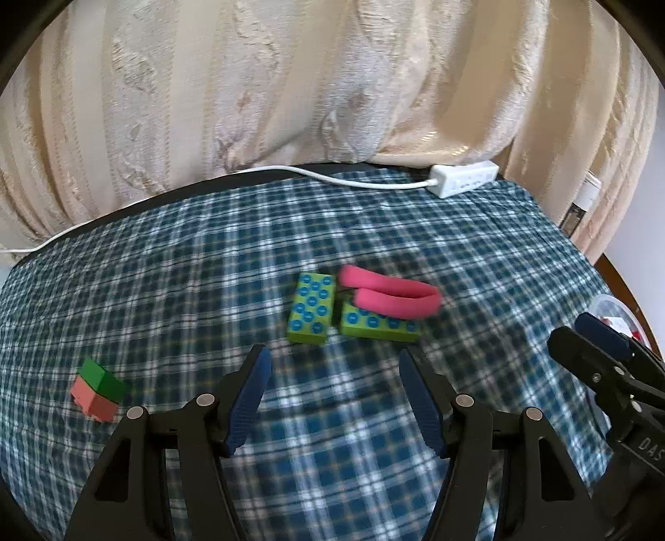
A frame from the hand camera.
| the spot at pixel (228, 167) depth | 34.5 cm |
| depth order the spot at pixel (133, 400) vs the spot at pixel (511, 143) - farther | the spot at pixel (511, 143) |
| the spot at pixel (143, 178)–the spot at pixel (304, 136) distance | 26.7 cm |
